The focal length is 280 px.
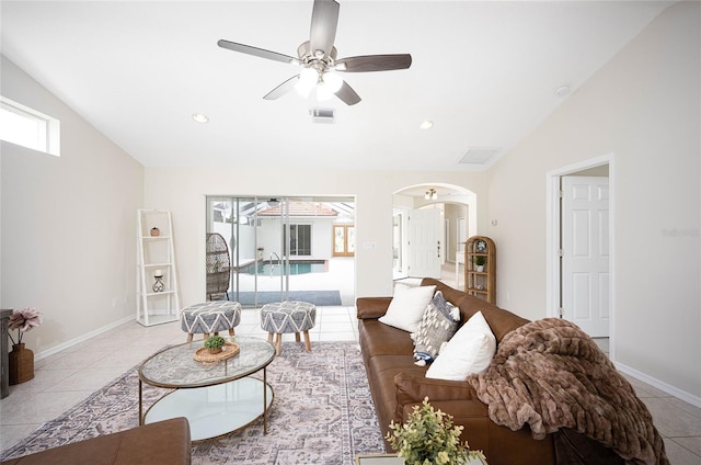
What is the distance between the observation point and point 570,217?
349 centimetres

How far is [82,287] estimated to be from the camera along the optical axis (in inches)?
133

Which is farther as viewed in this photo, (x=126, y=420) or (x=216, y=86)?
(x=216, y=86)

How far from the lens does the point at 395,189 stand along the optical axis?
4859 mm

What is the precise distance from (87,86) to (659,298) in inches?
228

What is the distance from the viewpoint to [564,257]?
3.49 metres

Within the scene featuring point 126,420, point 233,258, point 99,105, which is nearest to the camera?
point 126,420

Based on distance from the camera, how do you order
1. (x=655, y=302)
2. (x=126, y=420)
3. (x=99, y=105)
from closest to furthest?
1. (x=126, y=420)
2. (x=655, y=302)
3. (x=99, y=105)

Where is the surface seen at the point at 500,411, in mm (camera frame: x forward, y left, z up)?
(1096, -582, -697)

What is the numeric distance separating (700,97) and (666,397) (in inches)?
92.4

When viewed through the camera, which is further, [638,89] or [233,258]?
[233,258]

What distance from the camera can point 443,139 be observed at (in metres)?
3.97

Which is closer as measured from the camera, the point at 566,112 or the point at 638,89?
the point at 638,89

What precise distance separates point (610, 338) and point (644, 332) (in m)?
0.35

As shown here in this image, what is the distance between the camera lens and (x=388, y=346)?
7.02ft

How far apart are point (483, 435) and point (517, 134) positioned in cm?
393

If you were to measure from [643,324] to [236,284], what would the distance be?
521cm

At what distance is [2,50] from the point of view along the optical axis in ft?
8.25

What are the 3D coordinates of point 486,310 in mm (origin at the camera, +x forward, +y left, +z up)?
(1827, -885, -509)

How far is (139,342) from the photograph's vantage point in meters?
3.37

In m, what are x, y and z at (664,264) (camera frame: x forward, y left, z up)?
(2.37, -2.64, -0.27)

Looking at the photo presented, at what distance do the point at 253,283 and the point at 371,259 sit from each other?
217cm

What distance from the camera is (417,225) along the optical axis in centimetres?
791
